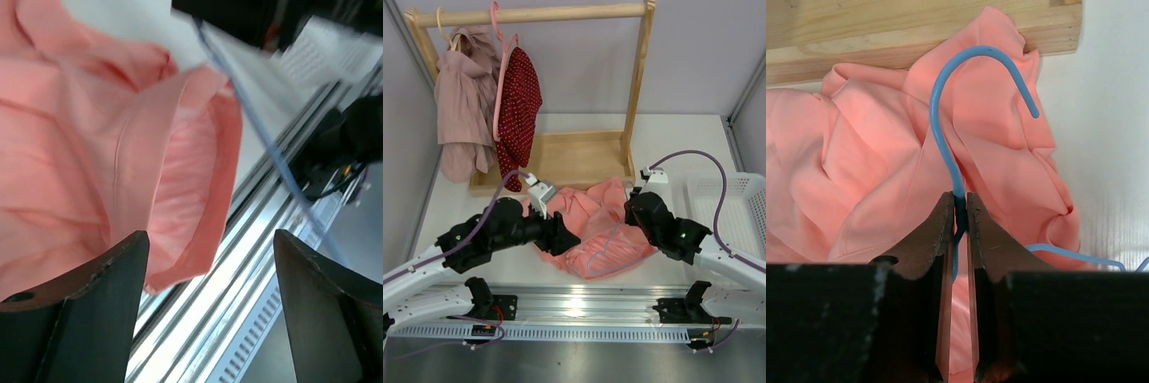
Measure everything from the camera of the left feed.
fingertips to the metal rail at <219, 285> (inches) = 10.6
